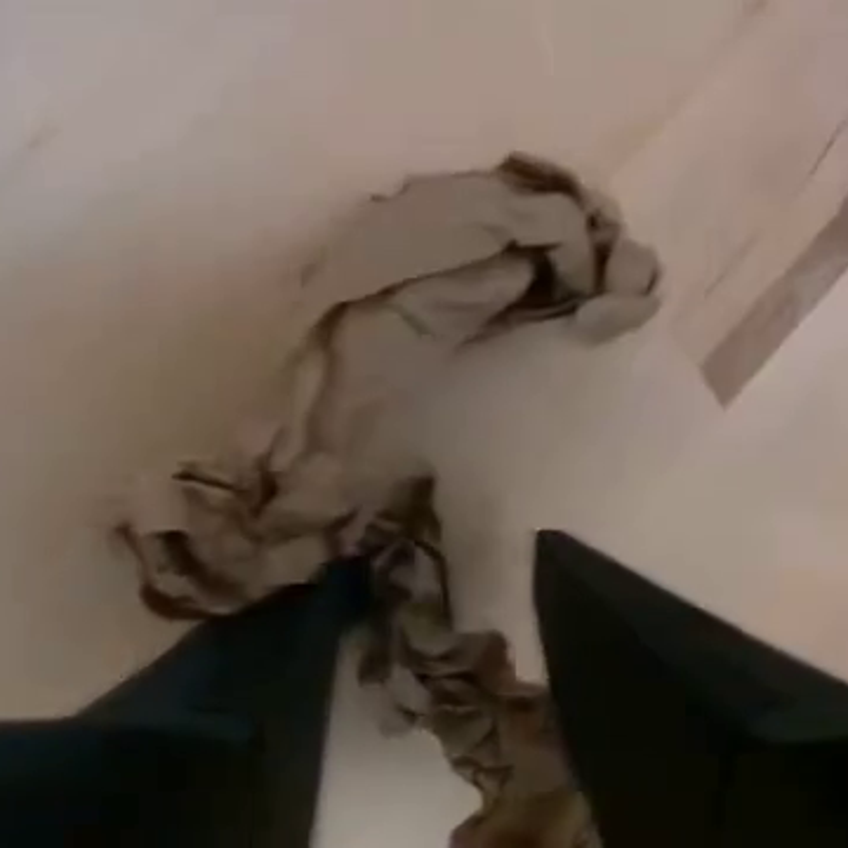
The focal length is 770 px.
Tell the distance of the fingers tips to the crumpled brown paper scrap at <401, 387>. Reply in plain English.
The crumpled brown paper scrap at <401, 387> sits 30 mm from the gripper's fingertips.
